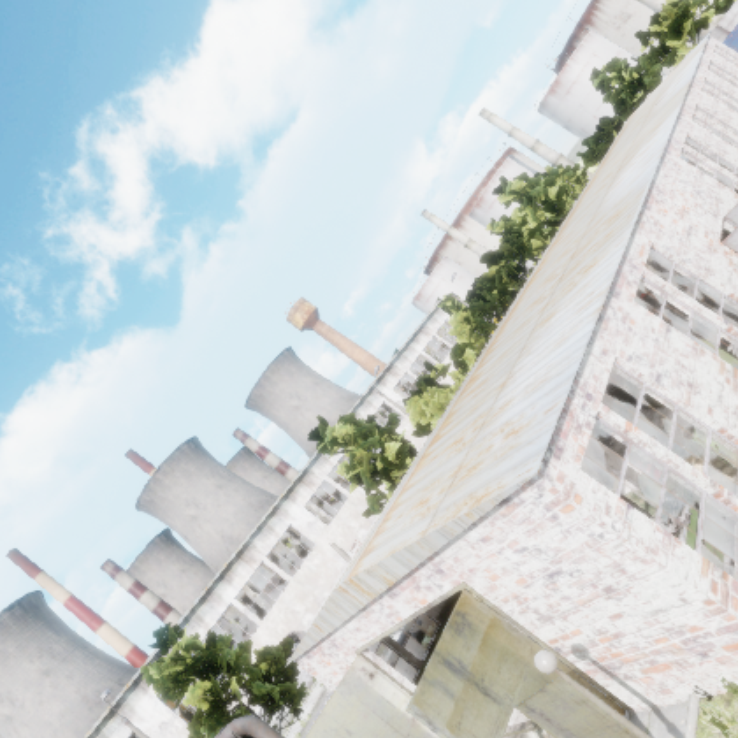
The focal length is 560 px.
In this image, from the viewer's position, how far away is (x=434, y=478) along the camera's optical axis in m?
13.4

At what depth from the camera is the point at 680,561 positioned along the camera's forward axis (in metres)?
9.25

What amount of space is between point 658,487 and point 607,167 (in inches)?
944

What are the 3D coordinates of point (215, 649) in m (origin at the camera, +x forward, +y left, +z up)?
(19.27, 5.66, -10.36)

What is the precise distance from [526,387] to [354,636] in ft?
26.4

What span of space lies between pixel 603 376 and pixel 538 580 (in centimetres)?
418

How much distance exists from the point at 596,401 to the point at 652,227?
897 cm

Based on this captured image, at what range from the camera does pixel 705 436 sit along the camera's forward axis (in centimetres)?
1261

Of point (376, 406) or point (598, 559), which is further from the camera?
point (376, 406)

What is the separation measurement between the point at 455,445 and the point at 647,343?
4.69 meters

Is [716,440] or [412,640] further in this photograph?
[412,640]

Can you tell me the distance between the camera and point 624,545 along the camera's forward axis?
9163 mm

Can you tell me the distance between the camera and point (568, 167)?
265 feet

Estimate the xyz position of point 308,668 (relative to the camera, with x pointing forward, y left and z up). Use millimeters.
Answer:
(17300, 1981, -9773)

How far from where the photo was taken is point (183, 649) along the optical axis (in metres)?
19.5

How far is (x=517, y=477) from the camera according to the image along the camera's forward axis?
30.6 ft

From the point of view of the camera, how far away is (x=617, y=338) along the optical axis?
1295 cm

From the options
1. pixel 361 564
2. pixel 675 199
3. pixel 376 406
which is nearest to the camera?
pixel 361 564

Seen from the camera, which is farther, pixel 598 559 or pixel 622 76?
pixel 622 76

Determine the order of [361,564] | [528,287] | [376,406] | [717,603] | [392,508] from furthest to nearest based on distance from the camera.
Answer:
[376,406], [528,287], [392,508], [361,564], [717,603]

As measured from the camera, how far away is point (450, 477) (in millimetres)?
12460

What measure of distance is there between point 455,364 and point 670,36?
181 ft

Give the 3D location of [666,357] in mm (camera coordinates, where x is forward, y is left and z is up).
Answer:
(13254, -6375, 145)
